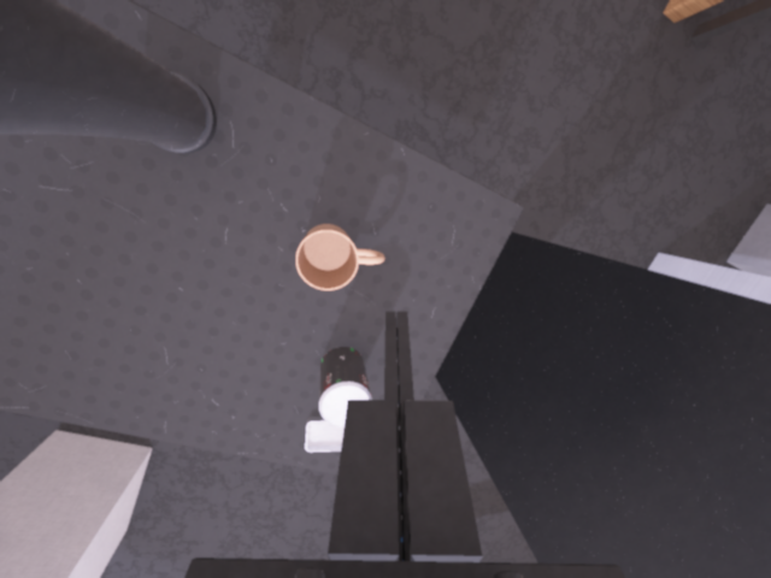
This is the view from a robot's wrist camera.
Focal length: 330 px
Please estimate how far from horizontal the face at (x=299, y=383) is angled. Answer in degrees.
0

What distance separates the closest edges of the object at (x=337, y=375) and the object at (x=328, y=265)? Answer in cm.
12.8

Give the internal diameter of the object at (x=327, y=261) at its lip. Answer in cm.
7.4

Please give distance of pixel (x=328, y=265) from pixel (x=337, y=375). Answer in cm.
16.3

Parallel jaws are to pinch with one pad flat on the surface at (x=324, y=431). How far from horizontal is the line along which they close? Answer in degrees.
90

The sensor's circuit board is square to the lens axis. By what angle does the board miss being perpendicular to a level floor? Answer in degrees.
69

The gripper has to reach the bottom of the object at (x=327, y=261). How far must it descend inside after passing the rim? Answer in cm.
8.3

